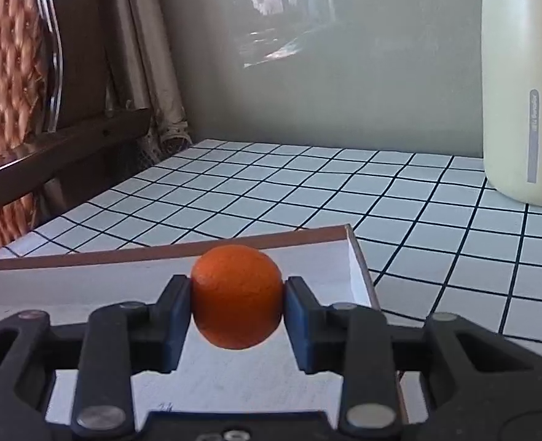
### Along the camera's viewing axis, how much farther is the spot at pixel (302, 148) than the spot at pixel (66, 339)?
20.1 inches

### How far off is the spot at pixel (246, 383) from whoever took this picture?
9.7 inches

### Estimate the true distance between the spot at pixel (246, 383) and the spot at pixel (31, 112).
22.1 inches

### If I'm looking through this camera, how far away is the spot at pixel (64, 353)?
3.4 inches

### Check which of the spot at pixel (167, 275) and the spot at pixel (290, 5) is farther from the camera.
The spot at pixel (290, 5)

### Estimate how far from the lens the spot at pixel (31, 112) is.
24.1 inches

